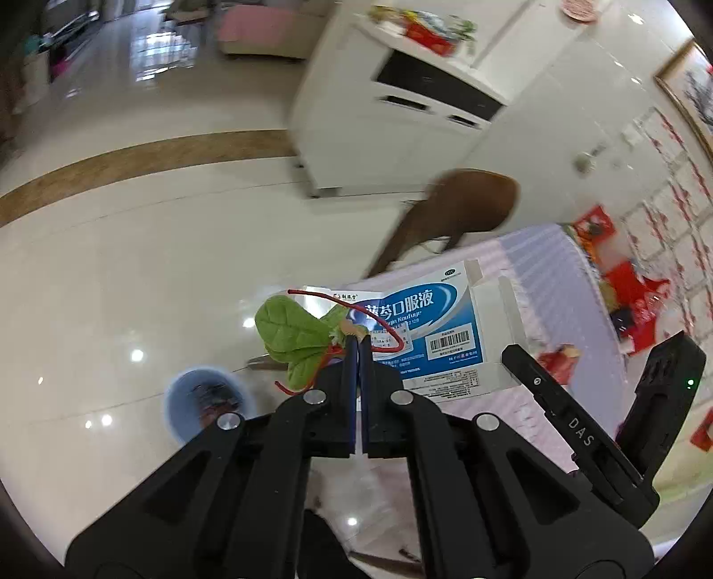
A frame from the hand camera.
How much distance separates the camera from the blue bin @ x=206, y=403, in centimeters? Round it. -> 67
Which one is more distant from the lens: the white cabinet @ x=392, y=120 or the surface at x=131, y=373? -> white cabinet @ x=392, y=120
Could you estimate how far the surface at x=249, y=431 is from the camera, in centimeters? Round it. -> 7
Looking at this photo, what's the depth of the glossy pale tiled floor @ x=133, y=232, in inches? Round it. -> 34
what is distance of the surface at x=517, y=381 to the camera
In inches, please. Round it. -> 6
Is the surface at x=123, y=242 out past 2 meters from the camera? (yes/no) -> no
